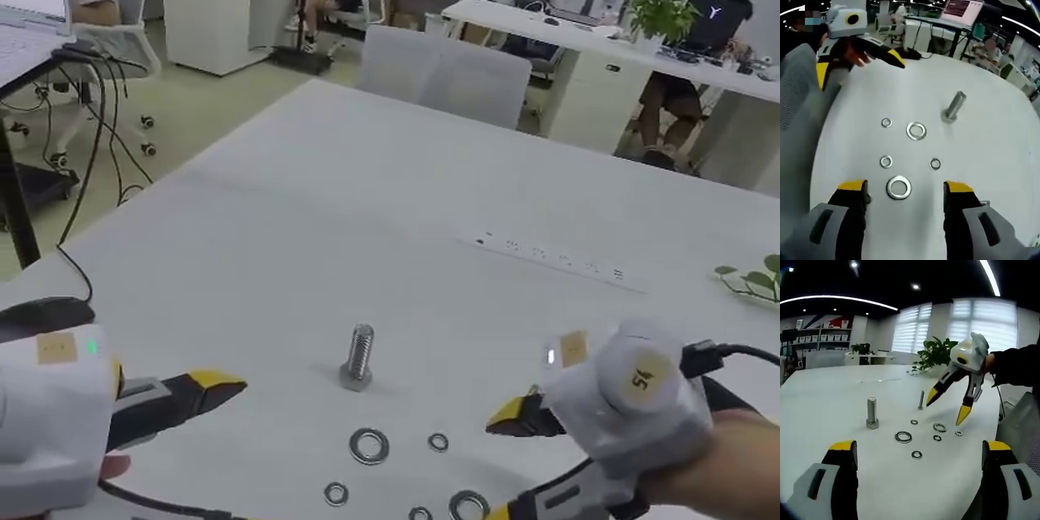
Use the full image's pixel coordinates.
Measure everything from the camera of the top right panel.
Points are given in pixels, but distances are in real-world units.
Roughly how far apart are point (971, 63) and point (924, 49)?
85.4cm

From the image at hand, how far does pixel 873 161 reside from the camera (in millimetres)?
159

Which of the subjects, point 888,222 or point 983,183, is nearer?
point 888,222

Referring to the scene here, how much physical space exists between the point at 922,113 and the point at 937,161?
3.72 inches

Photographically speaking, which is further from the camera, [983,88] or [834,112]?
[983,88]

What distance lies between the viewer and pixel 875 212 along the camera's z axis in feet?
0.398

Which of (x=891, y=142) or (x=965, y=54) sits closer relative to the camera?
(x=891, y=142)

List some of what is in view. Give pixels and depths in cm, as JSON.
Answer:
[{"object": "large upright bolt", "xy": [953, 106], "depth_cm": 18.9}, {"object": "large washer", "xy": [916, 130], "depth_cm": 19.9}]

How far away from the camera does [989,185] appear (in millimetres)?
161

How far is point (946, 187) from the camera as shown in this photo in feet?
0.295

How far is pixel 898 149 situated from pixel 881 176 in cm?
5.0

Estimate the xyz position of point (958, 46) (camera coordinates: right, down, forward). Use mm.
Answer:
(807, -1312, 1346)

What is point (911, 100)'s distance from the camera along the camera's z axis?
0.237 meters

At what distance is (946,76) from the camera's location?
319mm

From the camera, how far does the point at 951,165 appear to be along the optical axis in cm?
17.4

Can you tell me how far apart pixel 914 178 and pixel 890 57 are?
8.17 inches

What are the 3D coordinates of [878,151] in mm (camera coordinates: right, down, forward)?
(-48, 34, 168)

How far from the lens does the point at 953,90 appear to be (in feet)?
0.935
